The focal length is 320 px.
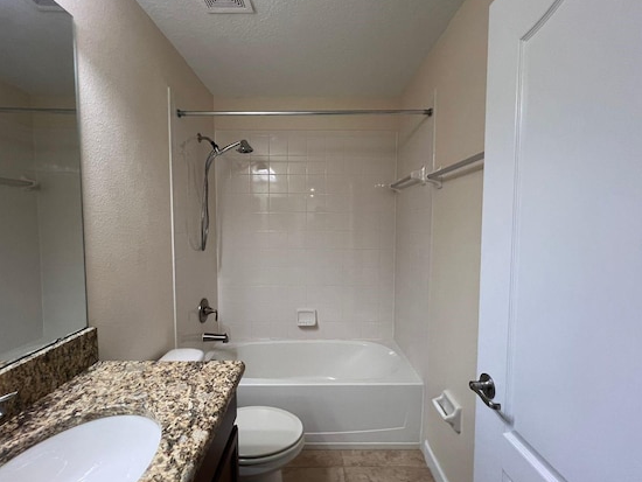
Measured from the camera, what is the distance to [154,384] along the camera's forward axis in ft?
2.95

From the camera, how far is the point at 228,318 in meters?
2.63

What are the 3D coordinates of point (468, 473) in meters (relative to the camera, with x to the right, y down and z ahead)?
(0.64, 1.01, 1.38)

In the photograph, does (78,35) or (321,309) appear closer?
(78,35)

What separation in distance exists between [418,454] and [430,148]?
1.83 metres

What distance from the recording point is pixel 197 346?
2.08 m

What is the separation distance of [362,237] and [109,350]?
6.22 ft

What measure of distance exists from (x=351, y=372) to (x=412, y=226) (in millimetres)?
1243

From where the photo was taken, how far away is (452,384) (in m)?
1.55

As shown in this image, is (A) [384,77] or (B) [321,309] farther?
(B) [321,309]

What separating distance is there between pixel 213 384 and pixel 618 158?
3.34ft

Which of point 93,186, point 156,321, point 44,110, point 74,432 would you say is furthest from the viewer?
point 156,321

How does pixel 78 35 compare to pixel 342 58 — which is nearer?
pixel 78 35

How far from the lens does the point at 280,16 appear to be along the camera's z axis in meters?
1.51

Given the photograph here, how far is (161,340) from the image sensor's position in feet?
5.19

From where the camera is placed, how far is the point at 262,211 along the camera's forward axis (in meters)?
2.61

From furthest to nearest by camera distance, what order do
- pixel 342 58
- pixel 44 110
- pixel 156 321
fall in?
pixel 342 58 → pixel 156 321 → pixel 44 110

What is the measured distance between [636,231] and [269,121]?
2446 mm

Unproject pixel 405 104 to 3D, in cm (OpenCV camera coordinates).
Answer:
(62, -100, 236)

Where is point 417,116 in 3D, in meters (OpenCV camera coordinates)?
(0.63, -0.81, 2.10)

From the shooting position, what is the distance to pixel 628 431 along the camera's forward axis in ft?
1.56

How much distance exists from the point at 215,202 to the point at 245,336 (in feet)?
3.71

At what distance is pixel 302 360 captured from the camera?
258cm
